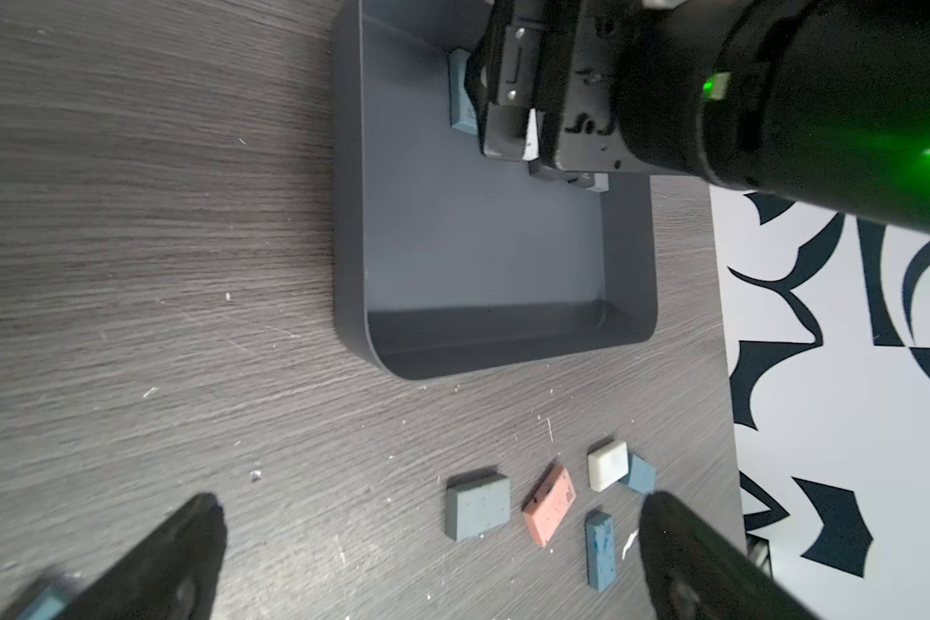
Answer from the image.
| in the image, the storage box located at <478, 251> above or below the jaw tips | above |
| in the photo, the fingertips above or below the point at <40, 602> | above |
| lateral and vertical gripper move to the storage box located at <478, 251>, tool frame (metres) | right by 0.035 / down by 0.025 |
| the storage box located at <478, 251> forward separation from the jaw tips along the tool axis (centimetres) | 19.3 |
